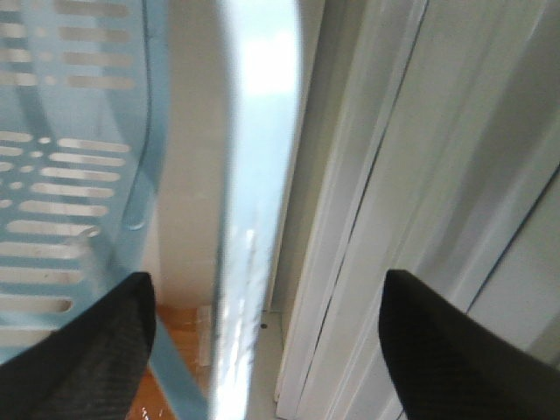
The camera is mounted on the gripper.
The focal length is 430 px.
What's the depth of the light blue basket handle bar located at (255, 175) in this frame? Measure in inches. 3.3 inches
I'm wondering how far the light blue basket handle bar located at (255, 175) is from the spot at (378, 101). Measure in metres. 0.196 metres
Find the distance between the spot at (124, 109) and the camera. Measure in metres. 0.327 metres
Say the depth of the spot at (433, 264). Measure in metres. 0.256 metres
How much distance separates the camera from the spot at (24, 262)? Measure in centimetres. 22.8 centimetres
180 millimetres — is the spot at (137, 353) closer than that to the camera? yes
